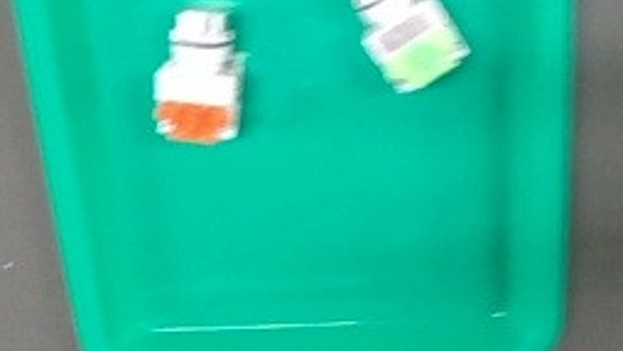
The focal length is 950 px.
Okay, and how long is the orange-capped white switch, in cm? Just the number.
6.7
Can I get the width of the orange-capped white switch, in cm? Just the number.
4.1
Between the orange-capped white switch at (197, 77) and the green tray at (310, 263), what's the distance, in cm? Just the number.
12.5
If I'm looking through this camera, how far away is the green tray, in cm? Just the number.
53.2
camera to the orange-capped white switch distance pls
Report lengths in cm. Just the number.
46.5
